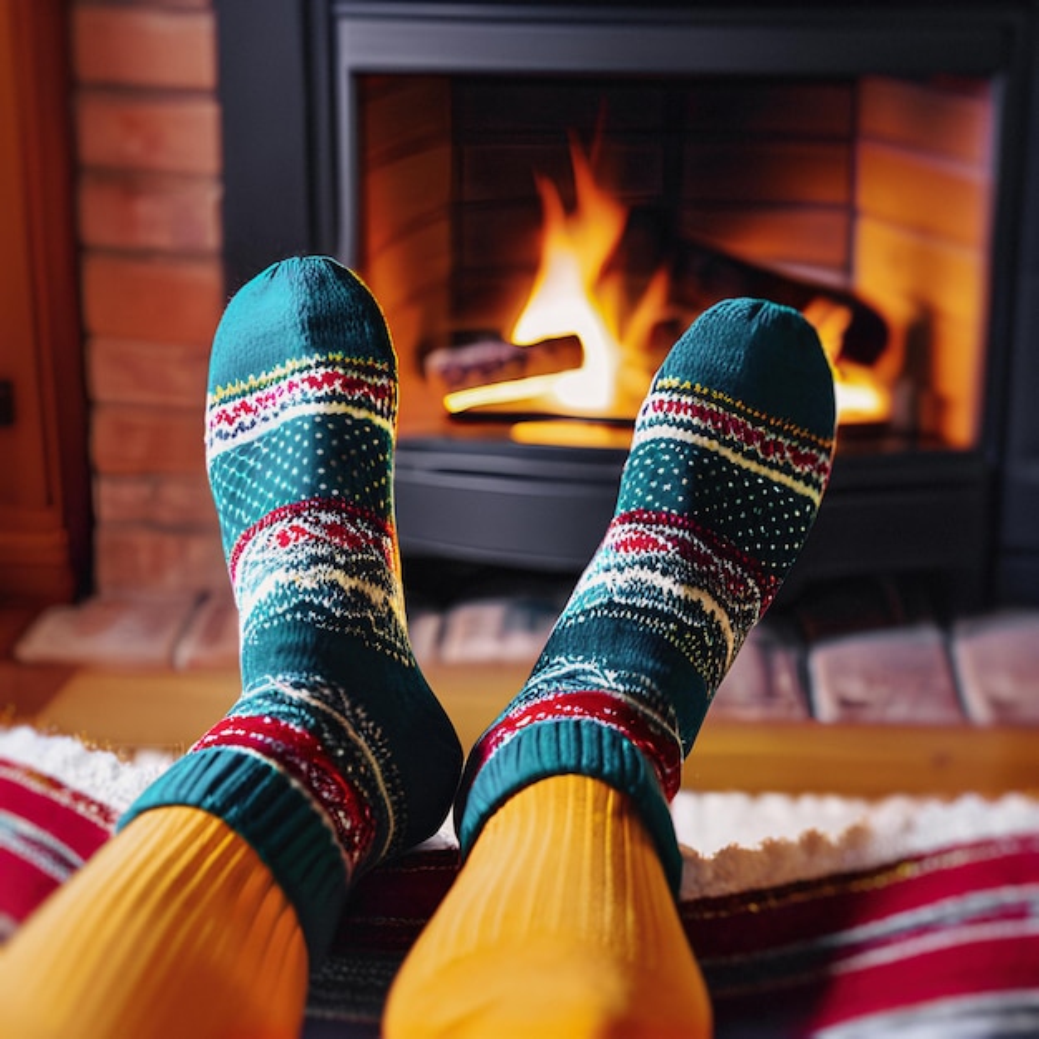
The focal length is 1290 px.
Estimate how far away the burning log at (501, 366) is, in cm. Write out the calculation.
Edge pixels: (422, 368), (580, 341)
Actual size ≈ 18.1 cm
Size in the image = √((580 − 422)² + (368 − 341)²) = 160 px
Distance from the camera = focal length × actual size ÷ size in the image = 1290 × 18.1 ÷ 160 = 145.9 cm
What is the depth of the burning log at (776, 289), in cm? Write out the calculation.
Edge pixels: (673, 249), (889, 340)
Actual size ≈ 26.1 cm
Size in the image = √((889 − 673)² + (340 − 249)²) = 234 px
Distance from the camera = focal length × actual size ÷ size in the image = 1290 × 26.1 ÷ 234 = 143.9 cm
